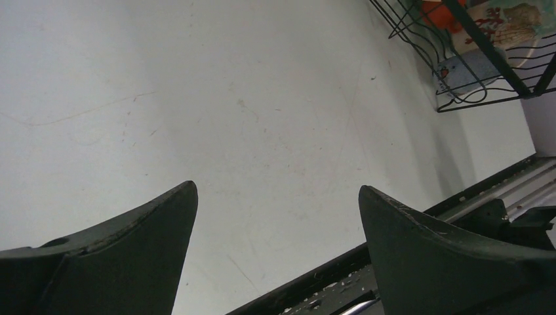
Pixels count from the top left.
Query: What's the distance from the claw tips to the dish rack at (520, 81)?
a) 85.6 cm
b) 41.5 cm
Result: b
